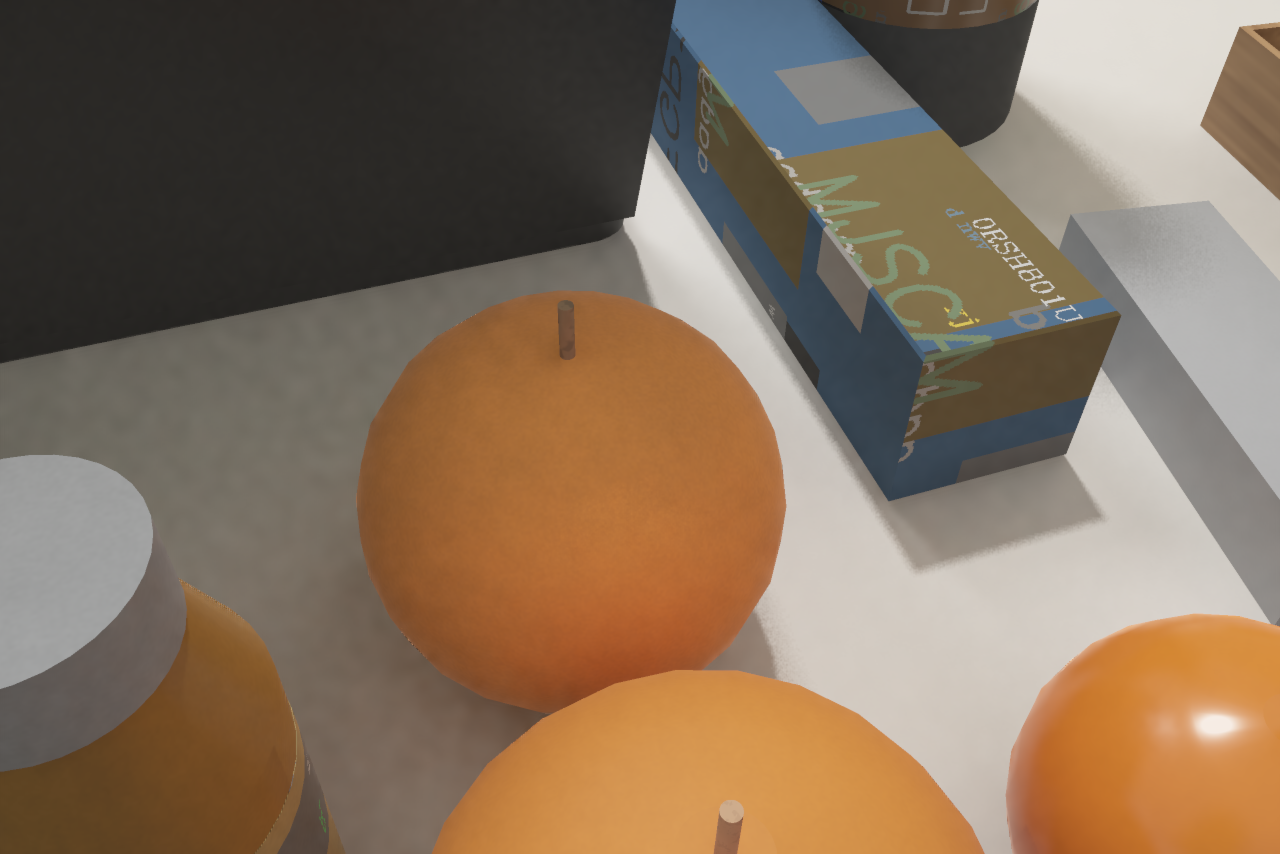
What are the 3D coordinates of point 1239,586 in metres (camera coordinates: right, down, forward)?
(0.124, 0.033, 0.245)

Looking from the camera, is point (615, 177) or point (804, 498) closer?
point (804, 498)

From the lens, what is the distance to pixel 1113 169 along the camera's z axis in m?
0.353

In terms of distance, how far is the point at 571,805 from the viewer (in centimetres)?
13.5

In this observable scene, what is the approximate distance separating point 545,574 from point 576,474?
16mm

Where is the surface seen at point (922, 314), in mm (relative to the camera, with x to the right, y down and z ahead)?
(57, -23, 238)

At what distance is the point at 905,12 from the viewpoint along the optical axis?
32.6 centimetres

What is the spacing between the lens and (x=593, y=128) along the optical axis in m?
0.281

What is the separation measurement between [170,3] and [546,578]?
0.126 m

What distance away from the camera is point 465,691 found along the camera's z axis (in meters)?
0.225

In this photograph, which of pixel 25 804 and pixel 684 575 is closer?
pixel 25 804

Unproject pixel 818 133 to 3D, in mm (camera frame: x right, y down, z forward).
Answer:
(43, -71, 284)

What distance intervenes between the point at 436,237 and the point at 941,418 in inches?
5.30

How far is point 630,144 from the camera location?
291mm

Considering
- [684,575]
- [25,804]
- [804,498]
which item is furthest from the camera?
[804,498]

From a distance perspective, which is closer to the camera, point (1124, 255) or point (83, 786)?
point (83, 786)

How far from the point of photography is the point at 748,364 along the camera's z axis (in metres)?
0.290

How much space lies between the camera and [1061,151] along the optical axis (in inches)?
14.14

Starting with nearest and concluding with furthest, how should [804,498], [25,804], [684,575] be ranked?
[25,804] < [684,575] < [804,498]

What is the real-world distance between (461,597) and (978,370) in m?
0.117

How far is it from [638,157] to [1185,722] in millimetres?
189

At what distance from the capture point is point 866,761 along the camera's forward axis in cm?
14.2

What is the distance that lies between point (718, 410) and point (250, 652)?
8.2 cm
